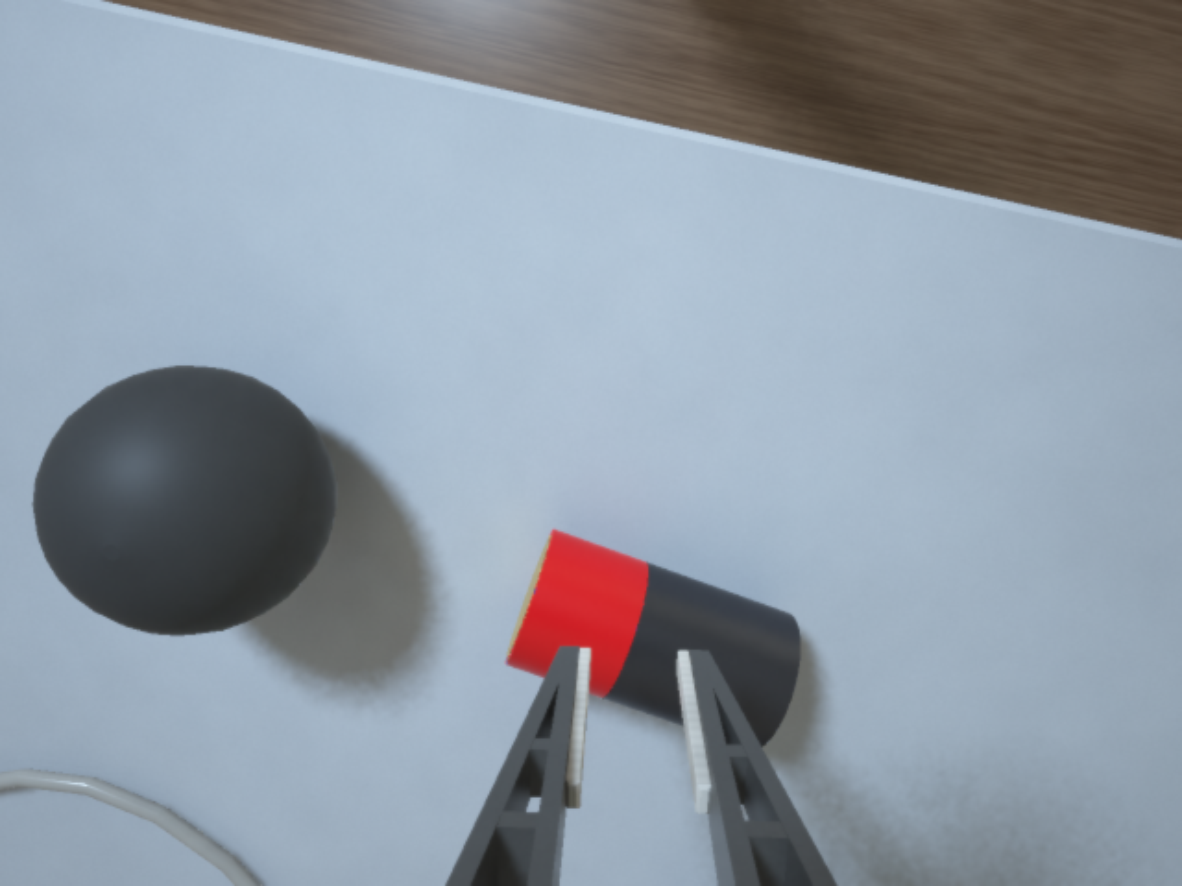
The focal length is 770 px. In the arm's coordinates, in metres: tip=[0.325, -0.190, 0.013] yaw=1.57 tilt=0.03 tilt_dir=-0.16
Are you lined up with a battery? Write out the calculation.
Battery: at (651, 632)
Spot straight below the gripper: (631, 531)
Gap right in the picture ~ 0.005 m
Gap up in the picture ~ -0.011 m
Picture right, in the arm's axes = (cos(yaw), sin(yaw)) = (cos(1.57), sin(1.57)) = (0.001, 1.000)
Picture up, in the arm's axes = (-sin(yaw), cos(yaw)) = (-1.000, 0.001)
Move = gap right * picture right + gap up * picture up = 0.005 * (0.001, 1.000) + (-0.011) * (-1.000, 0.001) = (0.011, 0.005) m
Target = tip + move = (0.325, -0.190) + (0.011, 0.005) = (0.336, -0.185) m
Length of the move = sqrt(0.011**2 + 0.005**2) = 0.012 m
Lined up (within 0.02 m)? 0.012 < 0.02, so yes
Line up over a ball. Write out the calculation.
Ball: at (185, 501)
Spot straight below the gripper: (631, 531)
Gap right in the picture ~ -0.081 m
Gap up in the picture ~ 0.025 m
Picture right, in the arm's axes = (cos(yaw), sin(yaw)) = (cos(1.57), sin(1.57)) = (0.001, 1.000)
Picture up, in the arm's axes = (-sin(yaw), cos(yaw)) = (-1.000, 0.001)
Move = gap right * picture right + gap up * picture up = -0.081 * (0.001, 1.000) + 0.025 * (-1.000, 0.001) = (-0.025, -0.081) m
Target = tip + move = (0.325, -0.190) + (-0.025, -0.081) = (0.300, -0.271) m
Length of the move = sqrt((-0.025)**2 + (-0.081)**2) = 0.085 m
Lined up to begin with (within 0.02 m)? 0.085 >= 0.02, so no
